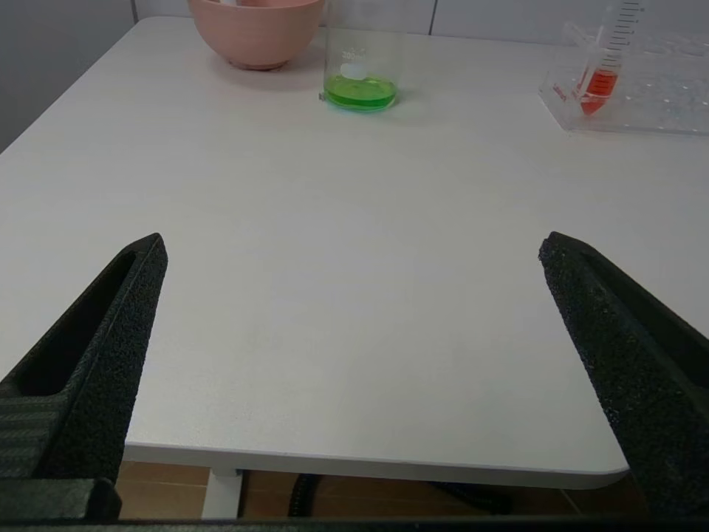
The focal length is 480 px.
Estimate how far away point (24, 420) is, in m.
0.070
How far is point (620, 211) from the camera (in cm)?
36.2
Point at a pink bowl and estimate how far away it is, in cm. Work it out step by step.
Position in the image: (256, 32)
Opposite edges: (201, 35), (314, 35)
Span in pixels = 314 − 201 = 113 px
Physical span ≈ 11.8 cm
Depth = focal length × physical span ÷ span in pixels = 480 × 11.8 ÷ 113 = 50.1 cm
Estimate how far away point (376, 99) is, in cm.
46.0
